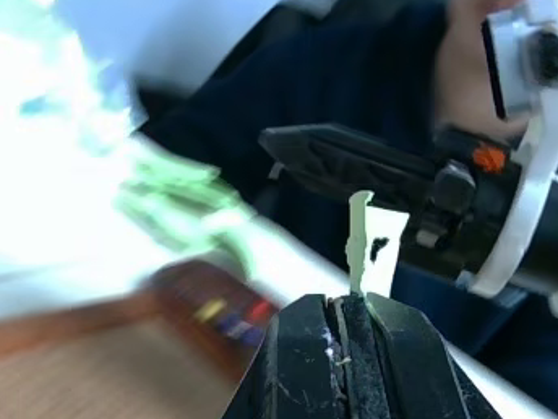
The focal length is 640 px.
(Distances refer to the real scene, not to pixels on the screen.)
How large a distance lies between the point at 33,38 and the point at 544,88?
29.4 centimetres

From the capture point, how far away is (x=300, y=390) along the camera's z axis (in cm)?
6.5

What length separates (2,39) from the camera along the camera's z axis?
37.8 cm

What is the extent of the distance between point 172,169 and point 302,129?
1.123 ft

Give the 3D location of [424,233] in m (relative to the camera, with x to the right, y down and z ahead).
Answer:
(0.061, 0.010, 0.264)

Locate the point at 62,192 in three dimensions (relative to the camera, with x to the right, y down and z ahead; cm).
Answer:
(-15.6, -1.2, 45.9)

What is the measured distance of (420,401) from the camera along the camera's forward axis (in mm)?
64

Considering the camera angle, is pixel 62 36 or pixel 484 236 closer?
pixel 484 236

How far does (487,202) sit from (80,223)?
28.3cm

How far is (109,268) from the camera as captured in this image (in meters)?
0.389

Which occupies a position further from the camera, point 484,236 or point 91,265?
point 91,265

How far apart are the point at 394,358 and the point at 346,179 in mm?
209

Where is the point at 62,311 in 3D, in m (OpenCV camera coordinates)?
(-0.101, 0.048, 0.292)

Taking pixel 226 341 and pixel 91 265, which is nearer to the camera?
pixel 226 341

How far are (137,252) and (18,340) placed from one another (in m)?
0.177

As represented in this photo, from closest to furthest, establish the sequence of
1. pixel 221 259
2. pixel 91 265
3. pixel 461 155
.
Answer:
pixel 461 155
pixel 91 265
pixel 221 259

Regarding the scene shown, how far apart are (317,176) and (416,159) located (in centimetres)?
4.3

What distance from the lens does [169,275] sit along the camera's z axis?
0.396 meters

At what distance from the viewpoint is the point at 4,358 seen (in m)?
0.247

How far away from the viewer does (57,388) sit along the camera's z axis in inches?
9.72

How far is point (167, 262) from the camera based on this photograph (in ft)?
1.456

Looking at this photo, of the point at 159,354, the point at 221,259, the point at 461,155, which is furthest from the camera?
the point at 221,259

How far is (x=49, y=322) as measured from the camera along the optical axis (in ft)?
0.914
